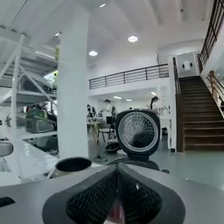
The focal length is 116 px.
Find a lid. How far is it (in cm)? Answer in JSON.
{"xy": [135, 131], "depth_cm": 64.9}
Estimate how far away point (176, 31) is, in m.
4.993
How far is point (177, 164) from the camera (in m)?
1.873
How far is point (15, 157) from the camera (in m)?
0.799
